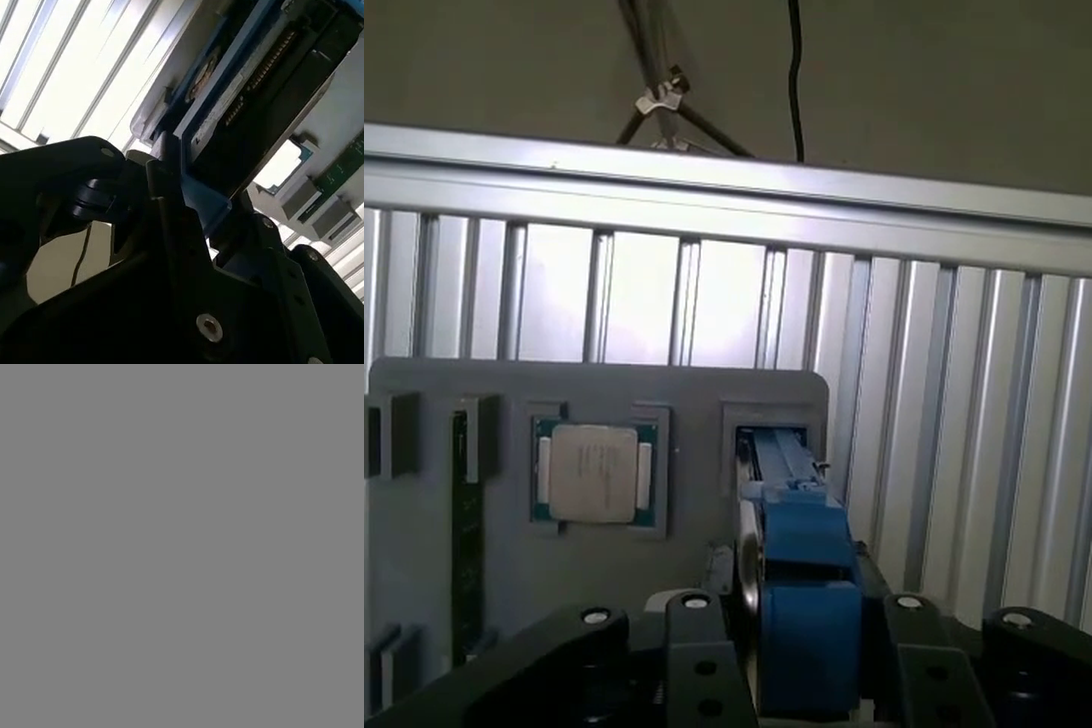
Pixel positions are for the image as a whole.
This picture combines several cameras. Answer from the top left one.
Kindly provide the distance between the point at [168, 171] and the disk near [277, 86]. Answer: 0.048 metres
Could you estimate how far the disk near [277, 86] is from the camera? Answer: 0.117 metres
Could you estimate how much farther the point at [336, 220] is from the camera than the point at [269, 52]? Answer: 0.164 metres
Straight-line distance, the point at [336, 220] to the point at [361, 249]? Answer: 0.072 metres
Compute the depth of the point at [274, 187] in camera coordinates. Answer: 0.273 metres
